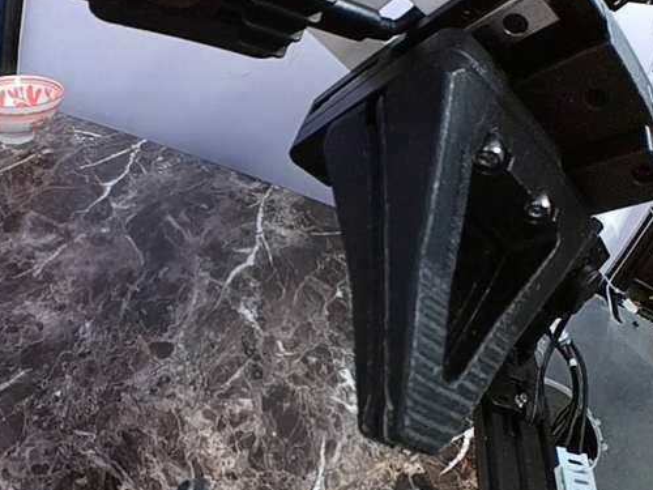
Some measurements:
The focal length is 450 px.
- For this image, determine the depth of the marble table seen at x=148, y=311. Answer in meters. Number only.
= 0.307
- dist the surface at x=349, y=413 to the surface at x=626, y=303? Answer in meters. Number only.
= 0.578
- I want to know how far the surface at x=626, y=303 is from the camera. Answer in meters. Number only.
= 0.621
- At what distance from the camera does the surface at x=562, y=271 appear? Answer in meters. Number only.
= 0.104
- whats closer to the camera the surface at x=452, y=380 or the surface at x=349, y=413
= surface at x=452, y=380
- Say the depth of the surface at x=491, y=24. Answer in meters. Number only.
= 0.092
